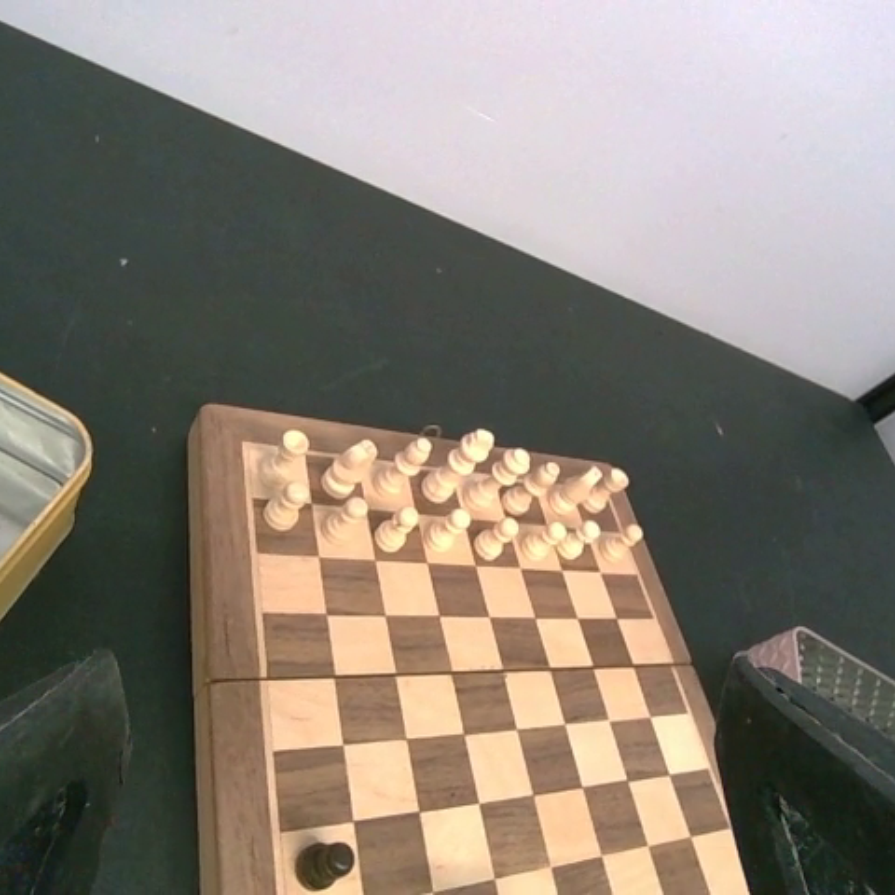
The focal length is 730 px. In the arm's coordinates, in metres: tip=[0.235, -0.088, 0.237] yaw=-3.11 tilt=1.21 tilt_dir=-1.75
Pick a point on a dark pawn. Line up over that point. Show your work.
Dark pawn: at (325, 866)
Where the gripper would land: below the image
Gap right in the image ≈ 0.064 m
Gap up in the image ≈ 0.017 m
Image right, in the arm's axes = (cos(yaw), sin(yaw)) = (cos(-3.11), sin(-3.11)) = (-1.000, -0.032)
Image up, in the arm's axes = (-sin(yaw), cos(yaw)) = (0.032, -1.000)
Move = gap right · image right + gap up · image up = 0.064 · (-1.000, -0.032) + 0.017 · (0.032, -1.000) = (-0.063, -0.019) m
New position = tip + move = (0.235, -0.088) + (-0.063, -0.019) = (0.172, -0.107) m
Length of the move = √((-0.063)² + (-0.019)²) = 0.066 m
Lined up already (within 0.02 m)? 0.066 ≥ 0.02, so no
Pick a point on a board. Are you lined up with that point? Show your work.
Board: at (489, 726)
Where the gripper would land: below the image
Gap right in the image ≈ 0.148 m
Gap up in the image ≈ 0.088 m
Image right, in the arm's axes = (cos(yaw), sin(yaw)) = (cos(-3.11), sin(-3.11)) = (-1.000, -0.032)
Image up, in the arm's axes = (-sin(yaw), cos(yaw)) = (0.032, -1.000)
Move = gap right · image right + gap up · image up = 0.148 · (-1.000, -0.032) + 0.088 · (0.032, -1.000) = (-0.145, -0.093) m
New position = tip + move = (0.235, -0.088) + (-0.145, -0.093) = (0.090, -0.181) m
Length of the move = √((-0.145)² + (-0.093)²) = 0.172 m
Lined up (within 0.02 m)? 0.172 ≥ 0.02, so no
